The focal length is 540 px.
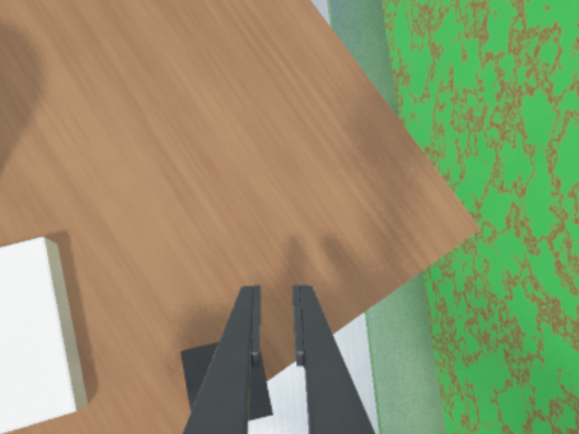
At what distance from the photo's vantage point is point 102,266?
9.95 inches

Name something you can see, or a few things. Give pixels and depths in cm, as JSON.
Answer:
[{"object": "box", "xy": [15, 337], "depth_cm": 22.1}]

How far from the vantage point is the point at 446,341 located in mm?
1034

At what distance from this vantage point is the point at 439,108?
98.9 cm

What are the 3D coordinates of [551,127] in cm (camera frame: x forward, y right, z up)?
(67.4, 32.6, 11.2)

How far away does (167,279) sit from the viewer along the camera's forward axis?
255mm

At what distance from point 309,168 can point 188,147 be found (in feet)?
0.21

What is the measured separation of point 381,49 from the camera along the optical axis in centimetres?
123.1

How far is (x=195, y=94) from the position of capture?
0.908 feet

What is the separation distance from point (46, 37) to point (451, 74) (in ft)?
2.59

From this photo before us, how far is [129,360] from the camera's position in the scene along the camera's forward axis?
24.6cm

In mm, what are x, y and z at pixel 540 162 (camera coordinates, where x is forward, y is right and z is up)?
(701, 325, 71)

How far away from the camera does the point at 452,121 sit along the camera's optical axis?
0.94 meters
